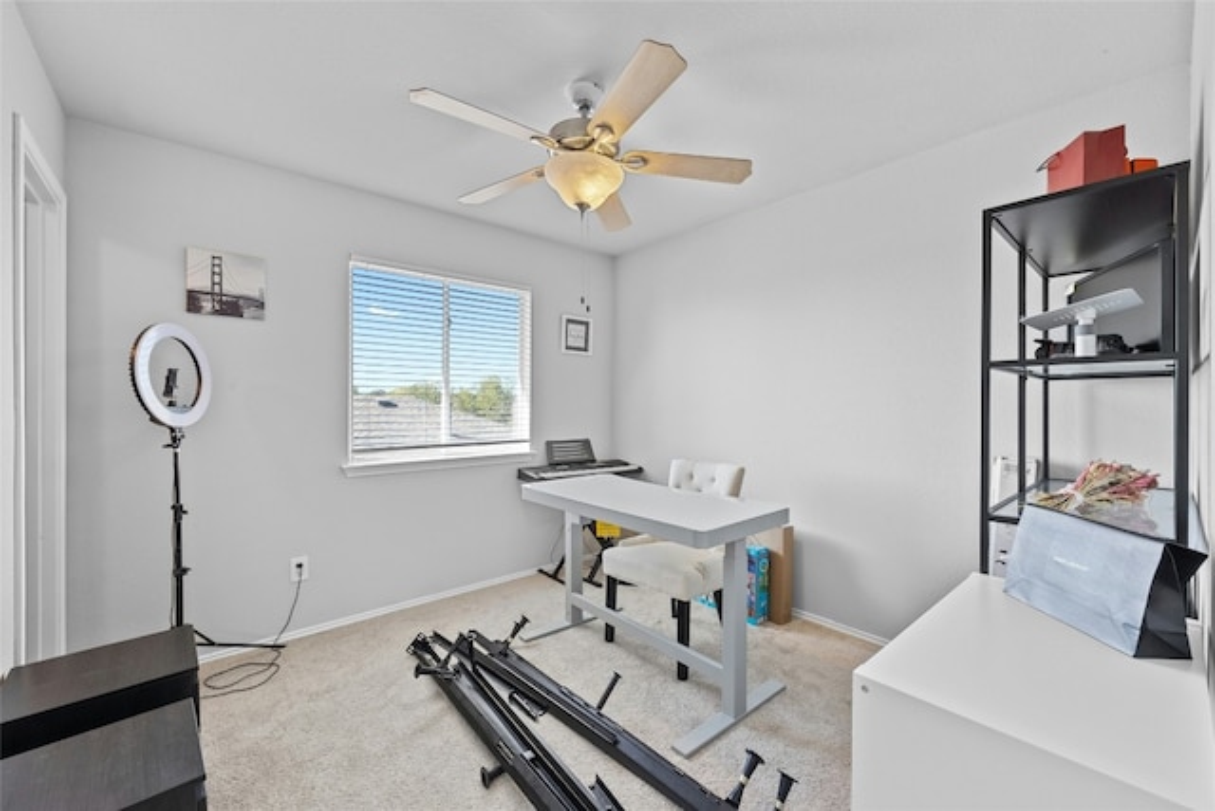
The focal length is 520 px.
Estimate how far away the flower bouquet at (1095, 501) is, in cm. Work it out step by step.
Edges: (1033, 495), (1157, 528)
Actual size ~ 29.7 cm
Size in pixels = sqrt((1157 - 1033)**2 + (528 - 495)**2) = 128 px
Depth = focal length * actual size / size in pixels = 520 * 29.7 / 128 = 120.7 cm
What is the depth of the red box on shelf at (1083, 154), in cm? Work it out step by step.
Edges: (1037, 169), (1127, 147)
Actual size ~ 24.4 cm
Size in pixels = sqrt((1127 - 1037)**2 + (169 - 147)**2) = 93 px
Depth = focal length * actual size / size in pixels = 520 * 24.4 / 93 = 136.4 cm
